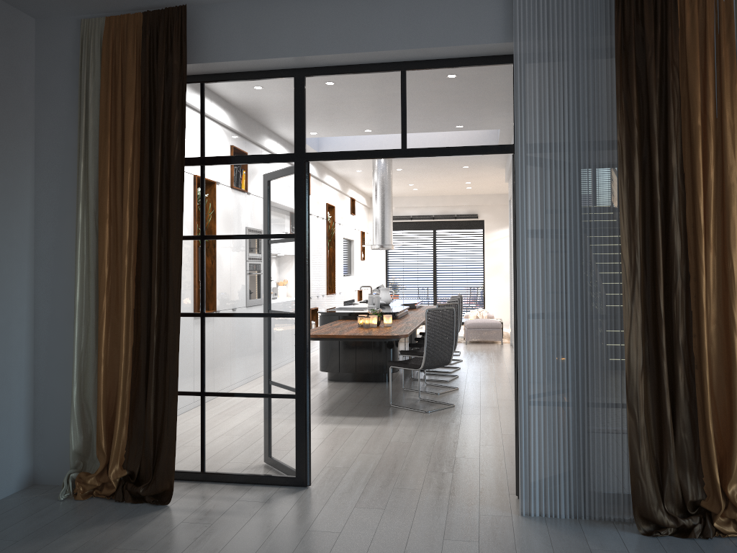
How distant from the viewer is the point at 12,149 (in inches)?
159

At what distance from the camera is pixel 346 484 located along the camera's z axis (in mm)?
4127

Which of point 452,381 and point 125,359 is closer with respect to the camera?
point 125,359

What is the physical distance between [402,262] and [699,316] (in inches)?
539

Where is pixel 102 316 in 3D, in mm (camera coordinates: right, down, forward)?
(-1658, 353, 3978)

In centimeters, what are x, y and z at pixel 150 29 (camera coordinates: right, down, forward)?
(-138, -145, 403)

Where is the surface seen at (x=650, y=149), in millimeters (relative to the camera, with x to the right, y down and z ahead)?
(1521, -596, 3444)

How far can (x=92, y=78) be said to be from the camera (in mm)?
4131

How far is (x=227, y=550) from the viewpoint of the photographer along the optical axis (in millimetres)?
3163

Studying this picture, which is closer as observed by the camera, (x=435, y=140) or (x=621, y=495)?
(x=621, y=495)

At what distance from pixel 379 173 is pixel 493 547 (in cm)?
809

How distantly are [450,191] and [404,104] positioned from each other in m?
11.9

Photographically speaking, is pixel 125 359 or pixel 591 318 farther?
pixel 125 359

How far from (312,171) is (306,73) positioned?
6916 mm

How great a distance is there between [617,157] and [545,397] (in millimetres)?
1395

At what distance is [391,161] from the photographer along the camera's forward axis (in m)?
10.8

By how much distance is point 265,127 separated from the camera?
419 centimetres

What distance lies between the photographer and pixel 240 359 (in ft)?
13.7

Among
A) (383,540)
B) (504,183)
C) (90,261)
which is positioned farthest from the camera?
(504,183)

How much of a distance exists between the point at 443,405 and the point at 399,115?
140 inches

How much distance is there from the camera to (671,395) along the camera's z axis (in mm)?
3424

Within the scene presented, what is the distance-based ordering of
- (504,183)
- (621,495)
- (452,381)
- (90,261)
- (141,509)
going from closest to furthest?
(621,495) < (141,509) < (90,261) < (452,381) < (504,183)

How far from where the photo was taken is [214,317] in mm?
4225
